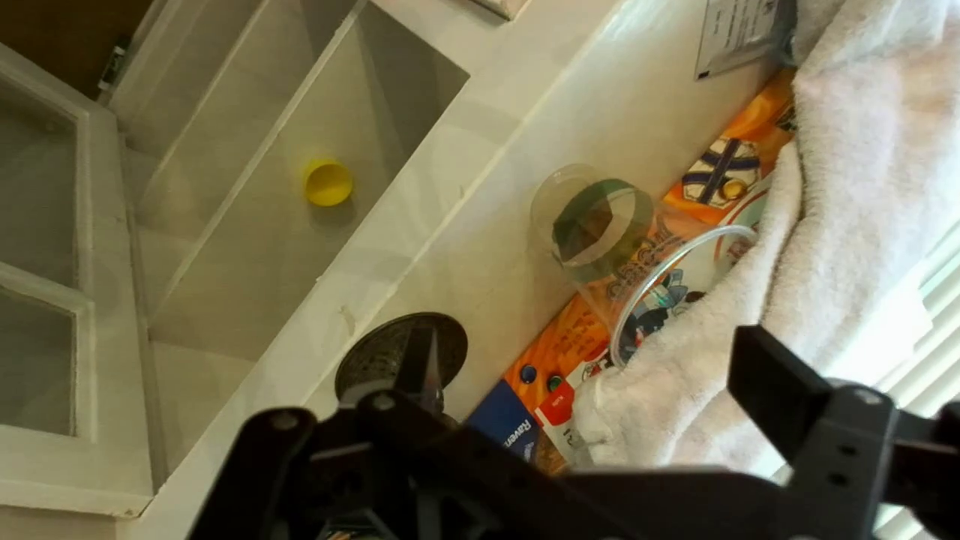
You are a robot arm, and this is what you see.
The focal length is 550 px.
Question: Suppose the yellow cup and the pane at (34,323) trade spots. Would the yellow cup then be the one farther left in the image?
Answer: yes

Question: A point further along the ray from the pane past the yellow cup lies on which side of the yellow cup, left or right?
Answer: right

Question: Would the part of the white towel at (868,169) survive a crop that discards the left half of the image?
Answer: yes

